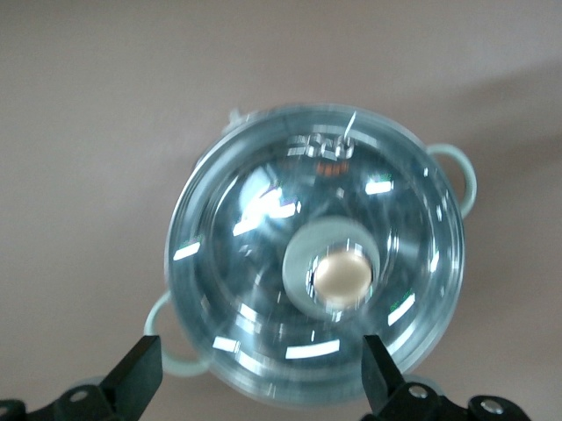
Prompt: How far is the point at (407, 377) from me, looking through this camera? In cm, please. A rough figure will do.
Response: 43 cm.

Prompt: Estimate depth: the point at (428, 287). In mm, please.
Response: 302 mm.

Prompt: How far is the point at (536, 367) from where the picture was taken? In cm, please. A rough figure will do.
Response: 46 cm.

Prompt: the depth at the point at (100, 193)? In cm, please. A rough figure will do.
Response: 37 cm.

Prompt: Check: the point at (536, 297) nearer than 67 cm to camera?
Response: Yes.

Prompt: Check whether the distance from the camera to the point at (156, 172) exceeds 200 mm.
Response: Yes.

